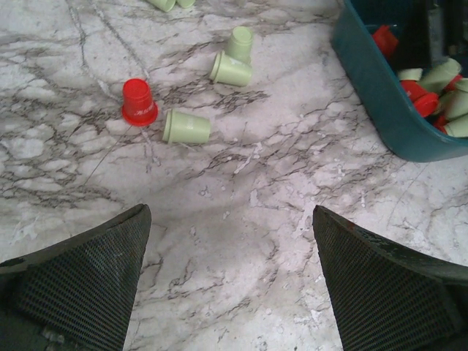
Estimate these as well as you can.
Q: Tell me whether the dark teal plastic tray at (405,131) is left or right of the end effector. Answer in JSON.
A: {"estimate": "right"}
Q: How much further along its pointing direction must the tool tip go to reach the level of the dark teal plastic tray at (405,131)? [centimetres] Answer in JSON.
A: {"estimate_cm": 13.6}
